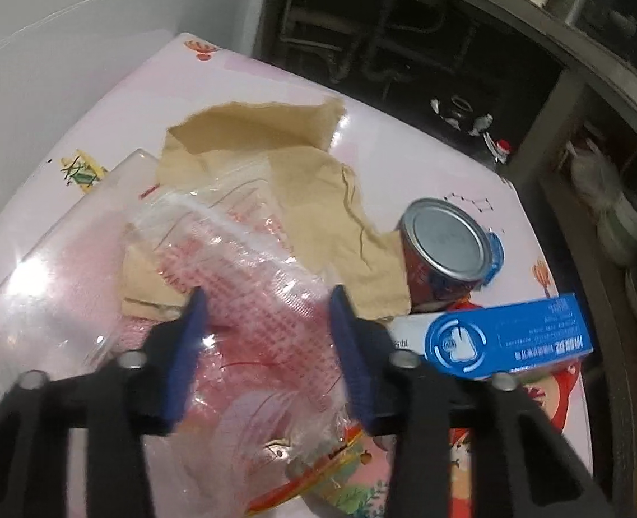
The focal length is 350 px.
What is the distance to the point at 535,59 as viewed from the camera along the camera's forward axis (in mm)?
1026

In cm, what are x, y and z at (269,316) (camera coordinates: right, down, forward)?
(-1.7, 2.1, 12.3)

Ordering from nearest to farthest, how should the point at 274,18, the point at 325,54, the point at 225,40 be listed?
the point at 225,40, the point at 274,18, the point at 325,54

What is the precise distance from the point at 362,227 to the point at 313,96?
1.065 feet

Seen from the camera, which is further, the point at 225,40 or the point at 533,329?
the point at 225,40

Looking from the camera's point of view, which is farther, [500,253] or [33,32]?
[500,253]

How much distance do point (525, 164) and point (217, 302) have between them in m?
1.141

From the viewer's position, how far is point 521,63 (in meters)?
1.085

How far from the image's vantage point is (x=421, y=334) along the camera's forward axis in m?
0.197

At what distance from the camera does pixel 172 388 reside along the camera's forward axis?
7.2 centimetres

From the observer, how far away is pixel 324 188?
0.622ft

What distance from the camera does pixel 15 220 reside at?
19.9 cm

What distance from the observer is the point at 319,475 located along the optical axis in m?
0.133

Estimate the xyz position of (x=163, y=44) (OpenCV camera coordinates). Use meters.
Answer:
(-0.242, -0.340, 0.432)

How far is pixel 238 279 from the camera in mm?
125

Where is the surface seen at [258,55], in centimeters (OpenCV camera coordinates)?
(-20.4, -74.0, 108.6)

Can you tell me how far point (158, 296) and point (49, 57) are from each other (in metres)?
0.276

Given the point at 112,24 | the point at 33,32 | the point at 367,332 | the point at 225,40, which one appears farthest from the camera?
the point at 225,40

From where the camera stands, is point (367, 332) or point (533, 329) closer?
point (367, 332)

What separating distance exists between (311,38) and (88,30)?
1.317 meters

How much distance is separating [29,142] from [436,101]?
119.8 centimetres

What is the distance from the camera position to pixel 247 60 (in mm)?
454

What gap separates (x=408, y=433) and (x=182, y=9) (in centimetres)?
65.4
